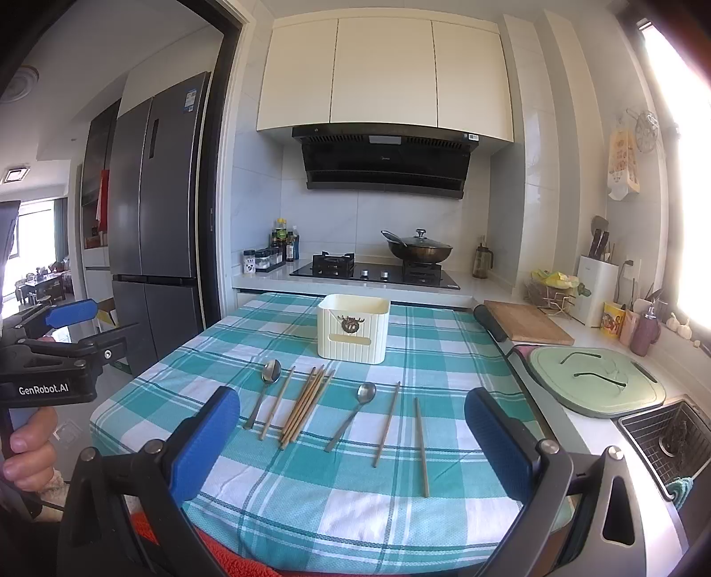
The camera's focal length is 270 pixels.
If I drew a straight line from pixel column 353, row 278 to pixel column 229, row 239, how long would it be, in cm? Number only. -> 57.7
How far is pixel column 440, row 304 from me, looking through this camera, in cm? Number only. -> 103.0
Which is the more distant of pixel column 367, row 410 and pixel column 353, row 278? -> pixel column 353, row 278
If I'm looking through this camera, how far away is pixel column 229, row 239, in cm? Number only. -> 107.4
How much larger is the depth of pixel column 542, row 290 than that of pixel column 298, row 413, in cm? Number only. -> 43.8
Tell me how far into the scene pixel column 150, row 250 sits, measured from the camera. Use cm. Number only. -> 111.6
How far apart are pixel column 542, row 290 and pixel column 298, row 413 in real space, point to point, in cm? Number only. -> 97.7
